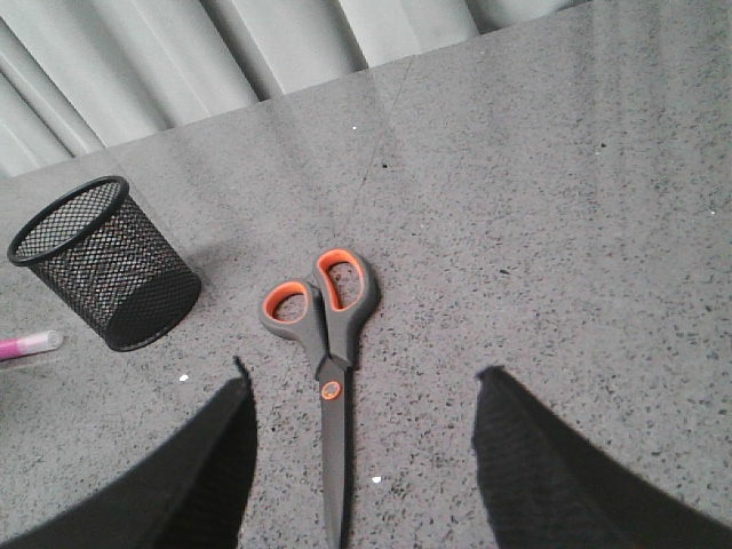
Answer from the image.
> Turn the picture a full 360 degrees. Is the pink pen at (49, 340) now to the right or left of the scissors at (326, 328)?
left
> If the pink pen at (49, 340) is handed over to where the scissors at (326, 328) sits, which way does it travel in the image, right or left?
right
